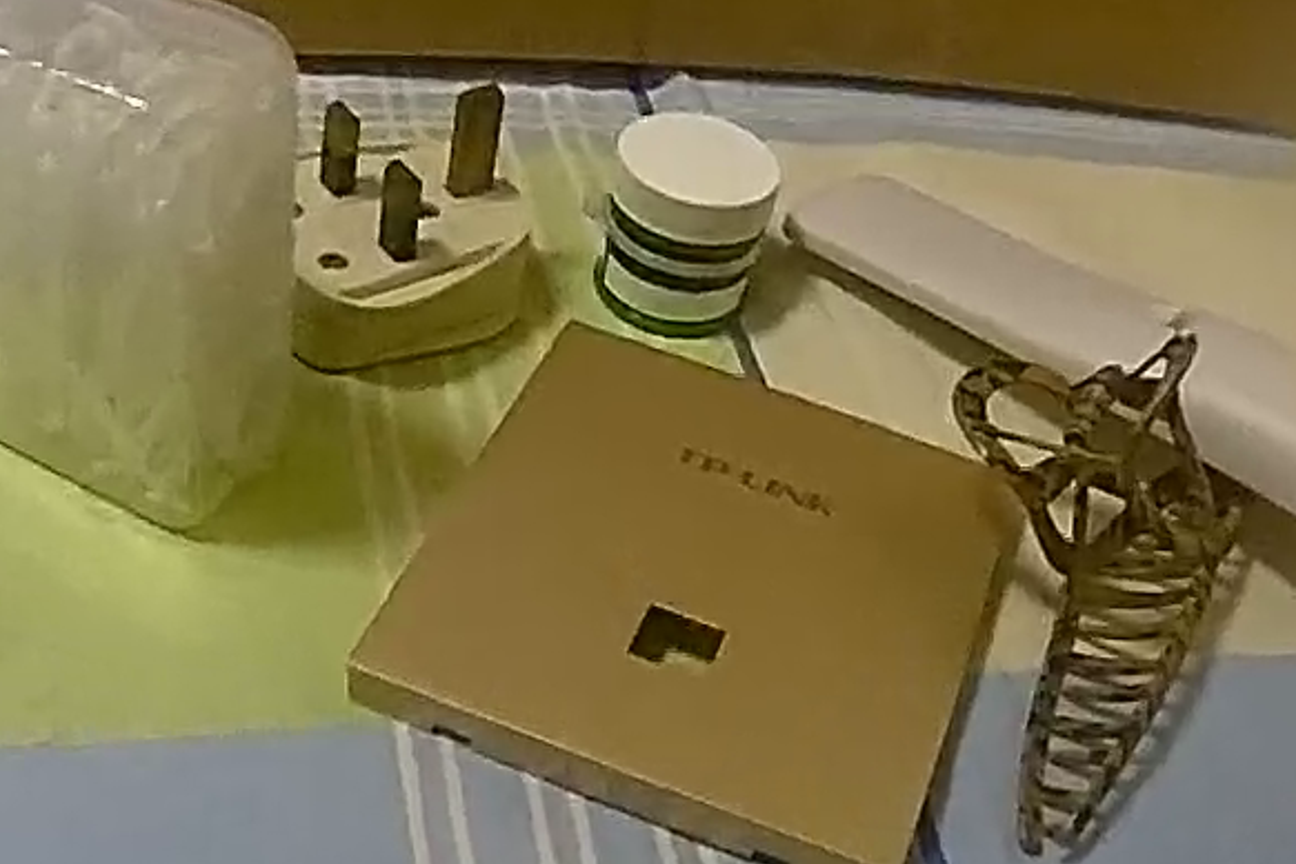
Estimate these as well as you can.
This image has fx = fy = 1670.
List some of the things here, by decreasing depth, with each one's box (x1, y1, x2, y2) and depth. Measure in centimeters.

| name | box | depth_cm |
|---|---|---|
| white plastic container | [596, 113, 780, 338] | 28.7 |
| metal hair clip | [954, 333, 1243, 853] | 27.2 |

